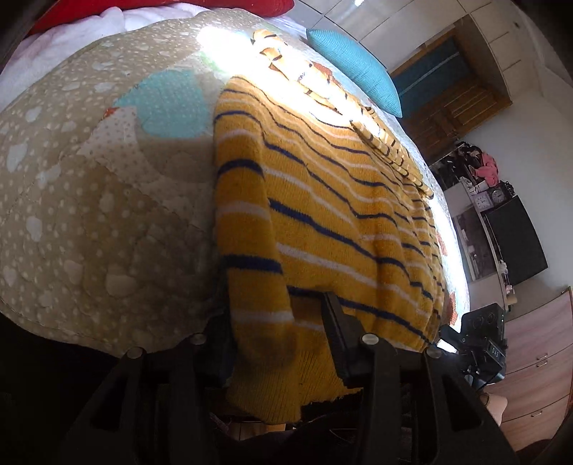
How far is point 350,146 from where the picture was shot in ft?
0.695

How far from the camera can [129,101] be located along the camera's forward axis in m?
0.083

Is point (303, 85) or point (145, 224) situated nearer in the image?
point (145, 224)

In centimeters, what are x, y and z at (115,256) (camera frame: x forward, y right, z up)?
(7.6, -7.5, -0.8)

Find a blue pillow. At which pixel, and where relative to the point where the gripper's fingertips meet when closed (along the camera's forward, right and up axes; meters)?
[354, 68], offset (0.389, 0.224, 0.579)

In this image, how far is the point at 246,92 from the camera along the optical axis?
0.147 metres

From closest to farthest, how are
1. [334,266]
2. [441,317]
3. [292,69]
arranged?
[334,266] → [292,69] → [441,317]

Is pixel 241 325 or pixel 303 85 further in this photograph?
pixel 303 85

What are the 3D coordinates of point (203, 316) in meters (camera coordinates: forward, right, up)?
(0.096, -0.039, -0.037)

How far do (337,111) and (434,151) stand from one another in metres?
2.793

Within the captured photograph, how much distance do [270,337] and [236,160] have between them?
0.084 m

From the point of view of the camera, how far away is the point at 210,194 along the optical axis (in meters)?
0.103

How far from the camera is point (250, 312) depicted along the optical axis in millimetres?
88

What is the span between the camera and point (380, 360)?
0.214 ft

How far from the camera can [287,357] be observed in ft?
0.298

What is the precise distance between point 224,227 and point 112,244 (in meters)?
0.053

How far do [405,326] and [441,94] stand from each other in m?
3.783

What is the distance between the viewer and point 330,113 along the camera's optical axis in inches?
9.47

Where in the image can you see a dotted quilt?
(89, 196)

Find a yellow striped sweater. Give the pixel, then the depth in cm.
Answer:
(322, 214), 13.4 cm
